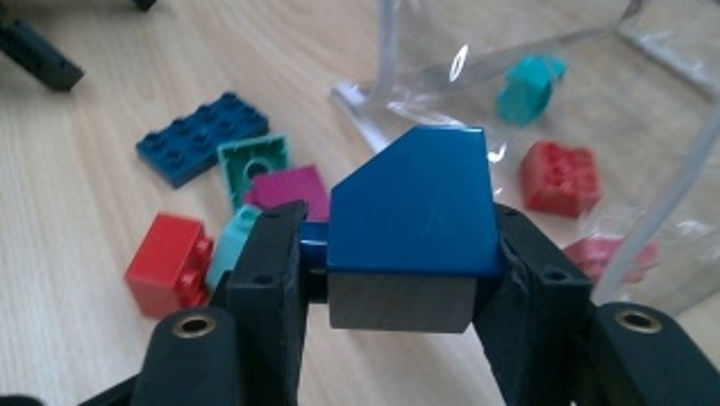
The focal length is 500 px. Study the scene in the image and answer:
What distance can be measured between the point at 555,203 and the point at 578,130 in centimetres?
7.7

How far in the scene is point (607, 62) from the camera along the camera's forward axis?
13.97 inches

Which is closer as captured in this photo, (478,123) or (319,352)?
(319,352)

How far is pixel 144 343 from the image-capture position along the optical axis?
0.629 feet

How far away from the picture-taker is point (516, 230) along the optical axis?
0.297 ft

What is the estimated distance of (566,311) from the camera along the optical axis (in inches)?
2.86

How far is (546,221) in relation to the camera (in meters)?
0.254

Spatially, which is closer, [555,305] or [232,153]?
[555,305]

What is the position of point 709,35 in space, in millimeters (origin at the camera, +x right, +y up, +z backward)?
(275, 133, -394)

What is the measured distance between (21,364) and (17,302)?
2.8 centimetres

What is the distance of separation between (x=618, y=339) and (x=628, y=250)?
10.6cm

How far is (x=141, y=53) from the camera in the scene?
0.308 metres

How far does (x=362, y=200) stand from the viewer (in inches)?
3.64

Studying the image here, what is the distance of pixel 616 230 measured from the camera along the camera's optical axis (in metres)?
0.256

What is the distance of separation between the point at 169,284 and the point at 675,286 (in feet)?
0.747

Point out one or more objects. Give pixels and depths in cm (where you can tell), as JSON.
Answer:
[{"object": "blue sloped brick", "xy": [414, 205], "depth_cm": 9.1}, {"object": "green brick", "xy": [253, 164], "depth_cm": 23.4}, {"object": "teal brick", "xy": [530, 87], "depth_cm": 28.4}, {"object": "magenta brick", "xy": [291, 189]}]

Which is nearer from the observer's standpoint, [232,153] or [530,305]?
[530,305]

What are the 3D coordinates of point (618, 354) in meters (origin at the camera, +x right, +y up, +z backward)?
(0.032, -0.019, -0.062)
